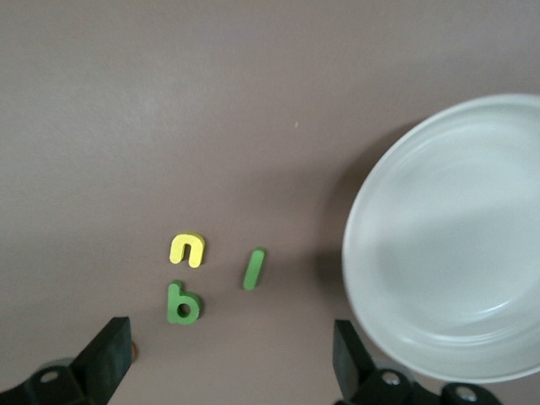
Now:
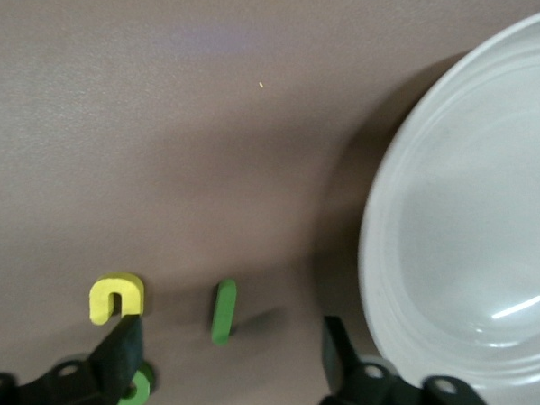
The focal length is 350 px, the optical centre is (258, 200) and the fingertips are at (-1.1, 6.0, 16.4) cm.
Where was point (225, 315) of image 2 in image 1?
[254, 271]
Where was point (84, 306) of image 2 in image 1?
[167, 248]
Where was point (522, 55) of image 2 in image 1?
[471, 122]
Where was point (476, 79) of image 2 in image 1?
[437, 135]
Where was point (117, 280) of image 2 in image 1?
[190, 236]
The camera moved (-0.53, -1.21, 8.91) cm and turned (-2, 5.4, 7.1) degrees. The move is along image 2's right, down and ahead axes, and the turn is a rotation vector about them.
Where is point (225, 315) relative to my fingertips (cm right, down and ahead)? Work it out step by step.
In image 1: (254, 271)
Lens distortion: small
Without the rotation = (254, 271) rotated by (2, -5.4, -7.1) degrees = (229, 261)
Shift in y = 261 − 315 = -54 px
Pixels from centre = 261 − 200 = 61 px
Depth = (focal length × move down − pixels from centre × move ahead) / shift = (350 × (-1.21) − 61 × 8.91) / (-54) = (-423.5 − 543.51) / (-54) = -967.01 / (-54) = 17.9 cm
Right of the camera = (x − centre x) × depth / focal length = (225 − 258) × 17.9 / 350 = -1.7 cm
Down from the camera = (y − centre y) × depth / focal length = (315 − 200) × 17.9 / 350 = 5.9 cm
Offset = (right, down, depth) − fingertips = (-1.7, 5.9, 17.9) − (-1.1, 6.0, 16.4) = (-0.6, -0.1, 1.5) cm
Is that point where the fingertips would close? no
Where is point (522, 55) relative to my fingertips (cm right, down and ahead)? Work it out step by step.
In image 1: (471, 122)
Lens distortion: small
Without the rotation = (471, 122) rotated by (2, -5.4, -7.1) degrees = (419, 90)
Shift in x = 419 − 522 = -103 px
Pixels from centre = 419 − 258 = 161 px
Depth = (focal length × move right − pixels from centre × move ahead) / shift = (350 × (-0.53) − 161 × 8.91) / (-103) = (-185.5 − 1434.51) / (-103) = -1620.01 / (-103) = 15.7 cm
Right of the camera ≈ 12.0 cm
Down from the camera ≈ -6.6 cm
Offset = (right, down, depth) − fingertips = (12.0, -6.6, 15.7) − (-1.1, 6.0, 16.4) = (13.1, -12.6, -0.7) cm
Is that point where the fingertips would close? no
